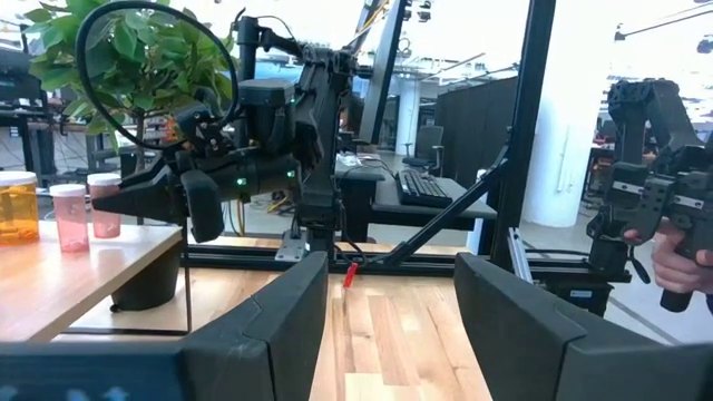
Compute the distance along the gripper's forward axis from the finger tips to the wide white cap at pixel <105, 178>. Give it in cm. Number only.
25.6
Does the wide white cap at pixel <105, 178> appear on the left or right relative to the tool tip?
left
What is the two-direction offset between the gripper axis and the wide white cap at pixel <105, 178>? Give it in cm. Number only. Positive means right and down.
-27.2, 4.6
